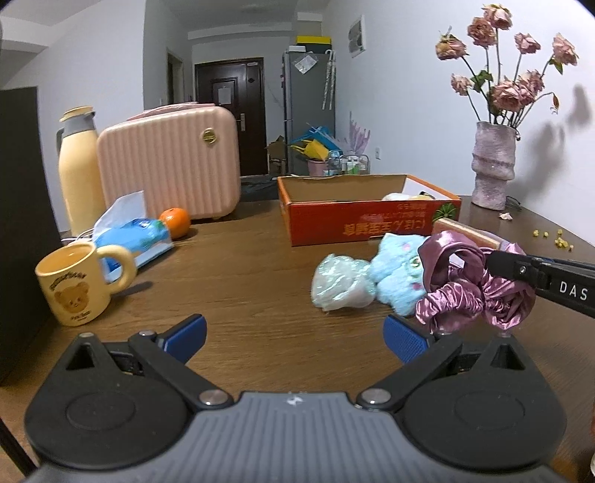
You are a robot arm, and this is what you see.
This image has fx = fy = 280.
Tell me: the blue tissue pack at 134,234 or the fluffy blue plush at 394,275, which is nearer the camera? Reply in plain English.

Checking the blue tissue pack at 134,234 against the fluffy blue plush at 394,275, the one with less depth is the fluffy blue plush.

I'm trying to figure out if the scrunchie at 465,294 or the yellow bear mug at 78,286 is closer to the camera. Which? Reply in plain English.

Between the scrunchie at 465,294 and the yellow bear mug at 78,286, the one closer to the camera is the scrunchie.

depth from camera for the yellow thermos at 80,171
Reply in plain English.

The range from the camera to the yellow thermos at 80,171 is 46.9 cm.

